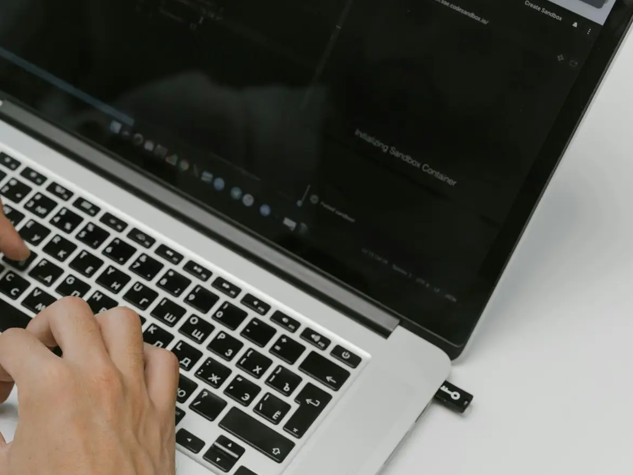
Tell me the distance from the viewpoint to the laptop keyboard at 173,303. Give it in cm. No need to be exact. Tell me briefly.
The camera is 90 centimetres from the laptop keyboard at 173,303.
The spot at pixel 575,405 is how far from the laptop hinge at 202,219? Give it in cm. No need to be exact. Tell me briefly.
My estimate is 24 centimetres.
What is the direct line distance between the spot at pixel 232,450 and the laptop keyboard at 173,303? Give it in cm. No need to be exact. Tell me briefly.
Straight line: 10 centimetres.
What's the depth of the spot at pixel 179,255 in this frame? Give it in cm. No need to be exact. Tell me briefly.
Looks like 92 centimetres.
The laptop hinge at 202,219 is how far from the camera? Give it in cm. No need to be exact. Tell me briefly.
94 centimetres, roughly.
